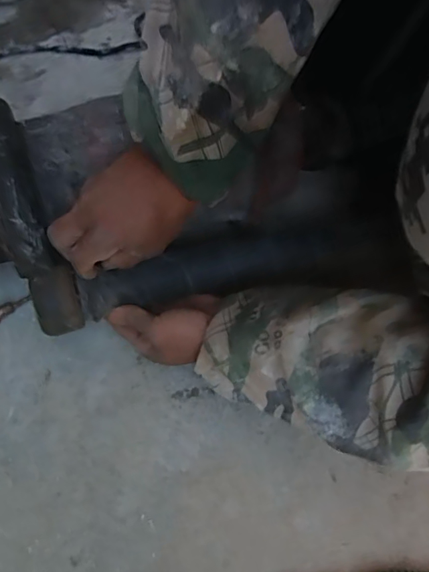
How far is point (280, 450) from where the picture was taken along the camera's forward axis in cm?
45.1

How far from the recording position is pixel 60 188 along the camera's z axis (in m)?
0.435

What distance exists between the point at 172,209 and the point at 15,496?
11.76 inches

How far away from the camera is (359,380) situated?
337 millimetres

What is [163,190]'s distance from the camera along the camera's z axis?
379 millimetres

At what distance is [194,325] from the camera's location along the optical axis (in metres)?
0.422

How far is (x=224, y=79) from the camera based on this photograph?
0.337m

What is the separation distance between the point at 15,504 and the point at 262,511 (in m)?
0.236

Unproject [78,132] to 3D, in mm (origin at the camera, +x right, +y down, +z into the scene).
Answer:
(-120, -120, 439)

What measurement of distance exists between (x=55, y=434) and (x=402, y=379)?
0.320 metres

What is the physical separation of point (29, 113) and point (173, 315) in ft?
1.275

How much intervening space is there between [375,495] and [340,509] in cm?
3.7

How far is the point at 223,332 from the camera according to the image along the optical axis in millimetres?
408

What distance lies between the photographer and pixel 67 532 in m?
0.390

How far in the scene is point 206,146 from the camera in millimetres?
354

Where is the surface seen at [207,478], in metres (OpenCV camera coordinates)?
(-0.007, 0.192, 0.427)

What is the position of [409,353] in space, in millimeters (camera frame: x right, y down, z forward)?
(131, 53, 331)

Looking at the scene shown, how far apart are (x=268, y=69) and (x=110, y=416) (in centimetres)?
32.0
